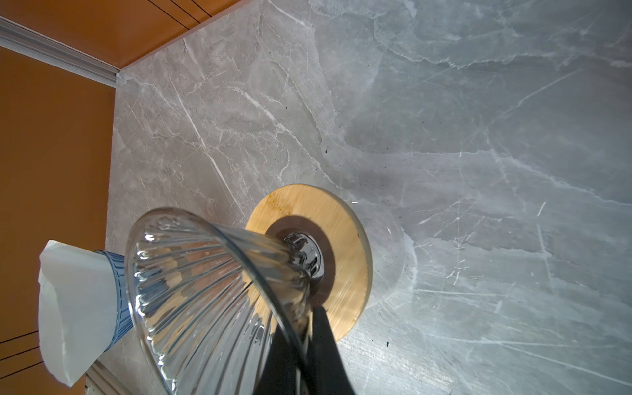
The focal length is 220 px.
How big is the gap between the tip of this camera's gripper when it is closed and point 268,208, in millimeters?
83

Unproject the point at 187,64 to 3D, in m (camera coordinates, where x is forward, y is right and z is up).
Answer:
(0.436, -0.238, 0.232)

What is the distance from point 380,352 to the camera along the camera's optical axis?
234 millimetres

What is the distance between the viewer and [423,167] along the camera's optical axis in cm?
22.3

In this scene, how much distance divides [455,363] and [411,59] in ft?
0.921

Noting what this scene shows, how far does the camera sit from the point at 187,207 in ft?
1.351

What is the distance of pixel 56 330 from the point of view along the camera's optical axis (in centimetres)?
18.1

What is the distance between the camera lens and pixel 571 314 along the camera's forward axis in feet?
0.554

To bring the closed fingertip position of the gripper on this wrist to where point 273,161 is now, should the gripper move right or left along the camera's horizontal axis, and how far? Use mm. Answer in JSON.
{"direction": "left", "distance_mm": 50}

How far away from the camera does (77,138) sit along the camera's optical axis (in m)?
0.568

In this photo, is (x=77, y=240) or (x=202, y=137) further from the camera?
(x=77, y=240)

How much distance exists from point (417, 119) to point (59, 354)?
1.228 feet

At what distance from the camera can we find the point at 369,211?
247mm

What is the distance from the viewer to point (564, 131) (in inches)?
6.90

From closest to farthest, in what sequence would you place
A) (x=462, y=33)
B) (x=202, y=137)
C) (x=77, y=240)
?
(x=462, y=33) < (x=202, y=137) < (x=77, y=240)

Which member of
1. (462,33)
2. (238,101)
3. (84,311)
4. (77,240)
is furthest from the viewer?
(77,240)

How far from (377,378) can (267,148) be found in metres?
0.291

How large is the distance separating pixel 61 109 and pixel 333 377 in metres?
0.824

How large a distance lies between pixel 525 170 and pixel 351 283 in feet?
0.589

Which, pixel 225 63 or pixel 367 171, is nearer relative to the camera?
pixel 367 171

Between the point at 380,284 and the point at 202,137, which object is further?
the point at 202,137

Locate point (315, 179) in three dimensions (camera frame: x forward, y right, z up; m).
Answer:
(0.283, 0.009, 0.014)

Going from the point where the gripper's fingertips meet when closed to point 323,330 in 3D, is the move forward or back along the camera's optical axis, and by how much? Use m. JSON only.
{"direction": "back", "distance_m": 0.017}

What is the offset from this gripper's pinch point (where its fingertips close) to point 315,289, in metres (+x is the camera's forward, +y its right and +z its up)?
(0.044, 0.006, -0.007)

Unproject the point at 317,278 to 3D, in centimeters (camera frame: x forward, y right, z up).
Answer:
(13.9, 0.5, -5.1)

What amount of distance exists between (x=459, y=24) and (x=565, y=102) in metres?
0.110

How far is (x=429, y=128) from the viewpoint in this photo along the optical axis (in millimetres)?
222
